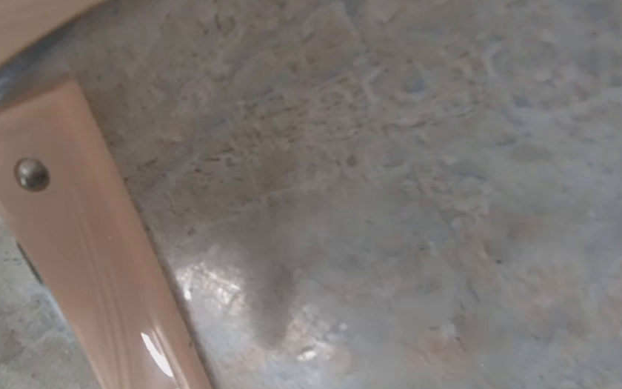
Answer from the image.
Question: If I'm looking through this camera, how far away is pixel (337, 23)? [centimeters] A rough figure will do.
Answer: 8 centimeters from the camera.

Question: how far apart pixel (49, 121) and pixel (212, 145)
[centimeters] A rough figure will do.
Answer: ~3 centimeters

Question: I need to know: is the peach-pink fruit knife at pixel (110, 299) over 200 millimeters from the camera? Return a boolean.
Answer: false

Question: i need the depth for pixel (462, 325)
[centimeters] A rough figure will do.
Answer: Its depth is about 12 centimeters.

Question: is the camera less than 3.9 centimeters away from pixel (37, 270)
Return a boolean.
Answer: false

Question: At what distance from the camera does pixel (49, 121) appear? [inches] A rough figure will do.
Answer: Approximately 3 inches.

